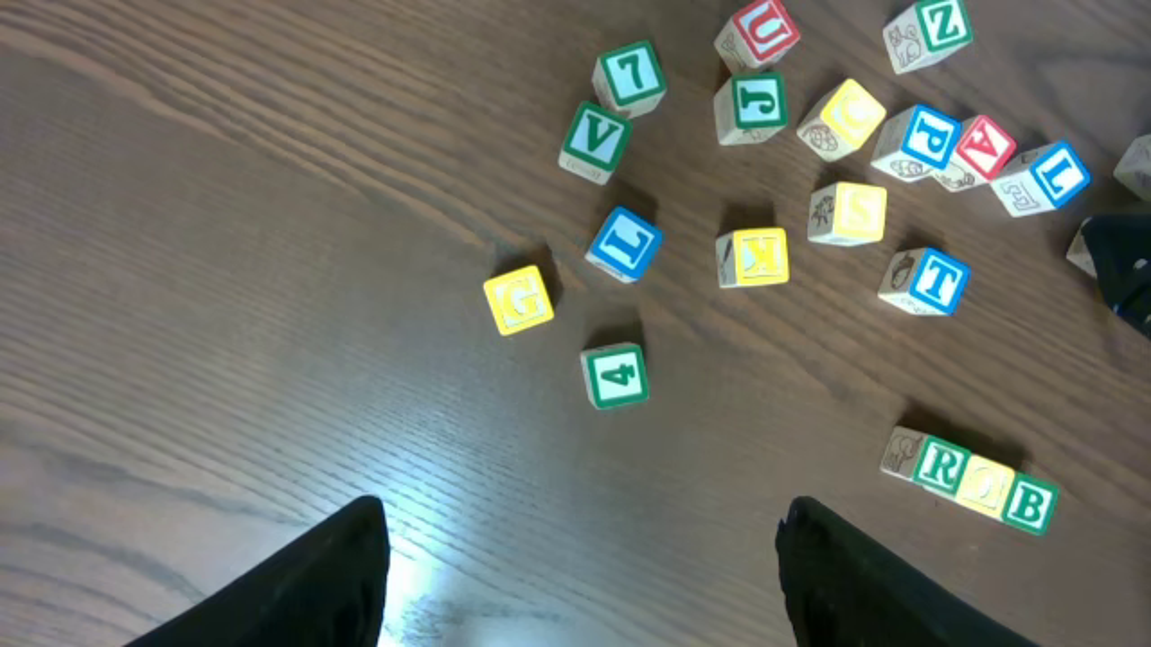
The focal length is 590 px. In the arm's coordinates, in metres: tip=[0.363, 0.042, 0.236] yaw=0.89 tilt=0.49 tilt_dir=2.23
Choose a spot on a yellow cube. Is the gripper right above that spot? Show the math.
Yellow cube: at (517, 299)
Where the gripper would land: (526, 388)
Gap right in the image ≈ -0.006 m
Gap up in the image ≈ 0.050 m
Image right, in the arm's axes = (cos(yaw), sin(yaw)) = (cos(0.89), sin(0.89)) = (0.629, 0.777)
Image up, in the arm's axes = (-sin(yaw), cos(yaw)) = (-0.777, 0.629)
Move = gap right × image right + gap up × image up = -0.006 × (0.629, 0.777) + 0.050 × (-0.777, 0.629) = (-0.043, 0.027) m
Target = tip + move = (0.363, 0.042) + (-0.043, 0.027) = (0.320, 0.069) m
Distance to move = √((-0.043)² + 0.027²) = 0.051 m
Lined up (within 0.02 m)? 0.051 ≥ 0.02, so no
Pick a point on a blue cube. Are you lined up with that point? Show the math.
Blue cube: at (624, 245)
Where the gripper would land: (526, 388)
Gap right in the image ≈ 0.051 m
Gap up in the image ≈ 0.080 m
Image right, in the arm's axes = (cos(yaw), sin(yaw)) = (cos(0.89), sin(0.89)) = (0.629, 0.777)
Image up, in the arm's axes = (-sin(yaw), cos(yaw)) = (-0.777, 0.629)
Move = gap right × image right + gap up × image up = 0.051 × (0.629, 0.777) + 0.080 × (-0.777, 0.629) = (-0.030, 0.090) m
Target = tip + move = (0.363, 0.042) + (-0.030, 0.090) = (0.333, 0.132) m
Distance to move = √((-0.030)² + 0.090²) = 0.095 m
Lined up (within 0.02 m)? 0.095 ≥ 0.02, so no
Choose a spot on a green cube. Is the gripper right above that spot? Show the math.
Green cube: at (614, 367)
Where the gripper would land: (526, 388)
Gap right in the image ≈ 0.046 m
Gap up in the image ≈ 0.014 m
Image right, in the arm's axes = (cos(yaw), sin(yaw)) = (cos(0.89), sin(0.89)) = (0.629, 0.777)
Image up, in the arm's axes = (-sin(yaw), cos(yaw)) = (-0.777, 0.629)
Move = gap right × image right + gap up × image up = 0.046 × (0.629, 0.777) + 0.014 × (-0.777, 0.629) = (0.018, 0.045) m
Target = tip + move = (0.363, 0.042) + (0.018, 0.045) = (0.381, 0.087) m
Distance to move = √(0.018² + 0.045²) = 0.048 m
Lined up (within 0.02 m)? 0.048 ≥ 0.02, so no
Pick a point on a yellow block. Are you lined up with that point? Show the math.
Yellow block: at (990, 477)
Where the gripper would land: (526, 388)
Gap right in the image ≈ 0.268 m
Gap up in the image ≈ -0.049 m
Image right, in the arm's axes = (cos(yaw), sin(yaw)) = (cos(0.89), sin(0.89)) = (0.629, 0.777)
Image up, in the arm's axes = (-sin(yaw), cos(yaw)) = (-0.777, 0.629)
Move = gap right × image right + gap up × image up = 0.268 × (0.629, 0.777) + (-0.049) × (-0.777, 0.629) = (0.207, 0.177) m
Target = tip + move = (0.363, 0.042) + (0.207, 0.177) = (0.570, 0.219) m
Distance to move = √(0.207² + 0.177²) = 0.272 m
Lined up (within 0.02 m)? 0.272 ≥ 0.02, so no
